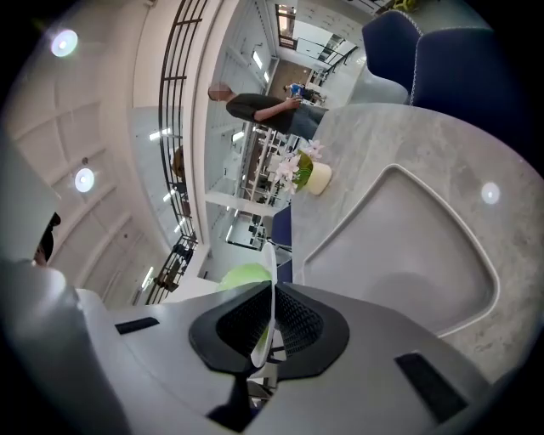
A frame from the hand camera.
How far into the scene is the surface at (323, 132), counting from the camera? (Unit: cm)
Approximately 62.2 centimeters.
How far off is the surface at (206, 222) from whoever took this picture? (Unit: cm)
Approximately 395.0 centimeters.
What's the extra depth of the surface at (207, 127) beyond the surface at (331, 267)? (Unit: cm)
Approximately 176.8 centimeters.
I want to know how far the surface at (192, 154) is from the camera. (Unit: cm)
Approximately 235.2 centimeters.
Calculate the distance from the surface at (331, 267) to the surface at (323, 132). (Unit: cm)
Approximately 71.3 centimeters.
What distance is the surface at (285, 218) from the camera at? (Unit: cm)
Approximately 96.1 centimeters.
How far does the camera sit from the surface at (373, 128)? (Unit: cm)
Approximately 25.4 centimeters.
